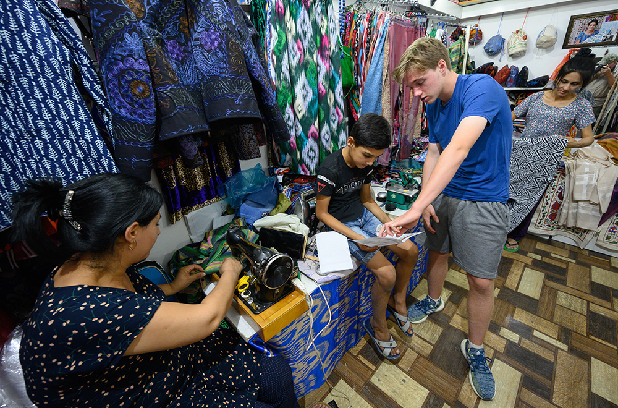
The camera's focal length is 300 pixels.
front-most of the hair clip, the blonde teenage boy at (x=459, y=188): The hair clip
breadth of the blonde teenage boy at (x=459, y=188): 0.50 meters
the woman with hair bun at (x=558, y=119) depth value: 1.92 meters
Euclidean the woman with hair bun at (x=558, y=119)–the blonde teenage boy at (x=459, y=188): 1.29 meters
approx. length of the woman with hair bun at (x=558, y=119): 1.34 meters
